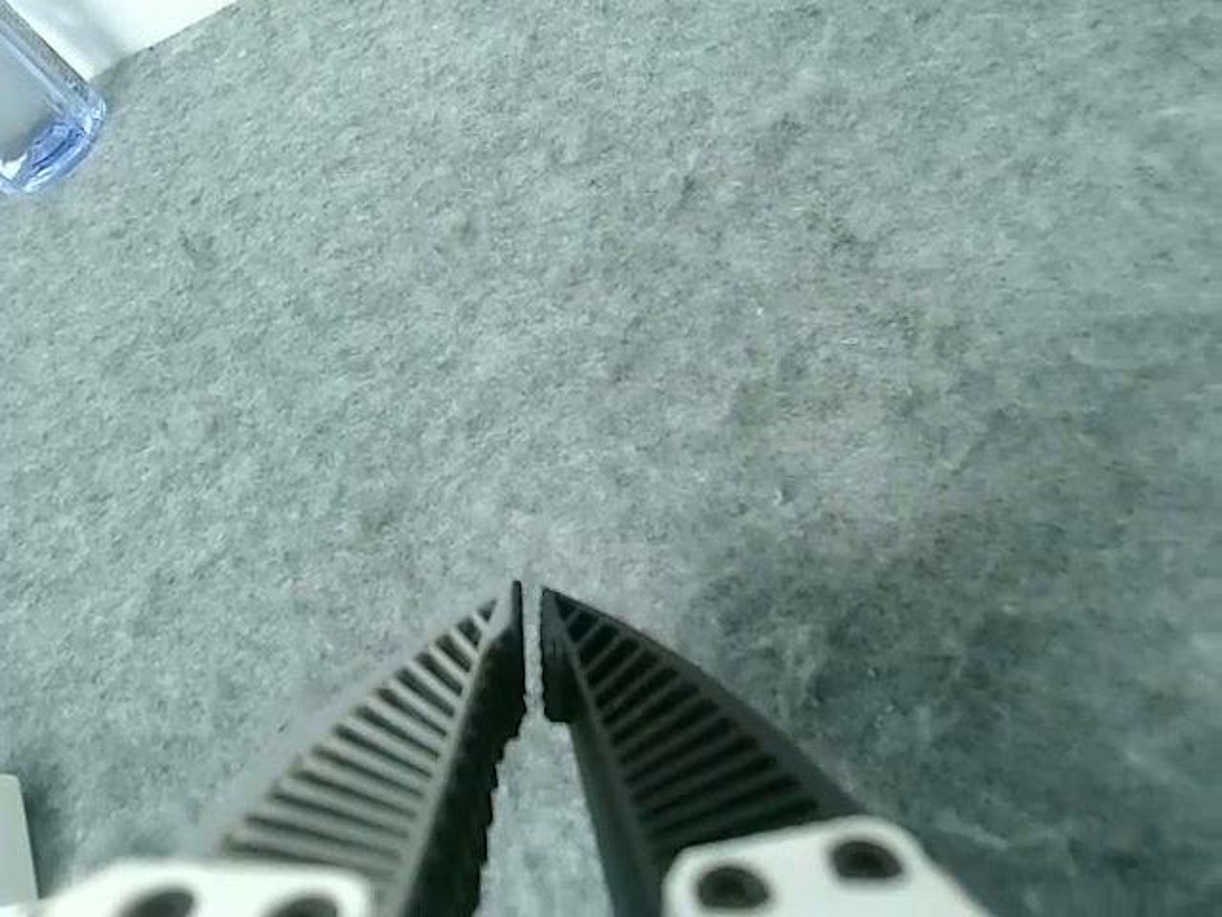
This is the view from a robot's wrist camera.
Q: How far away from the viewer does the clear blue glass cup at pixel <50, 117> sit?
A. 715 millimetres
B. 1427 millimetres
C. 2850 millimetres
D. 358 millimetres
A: D.
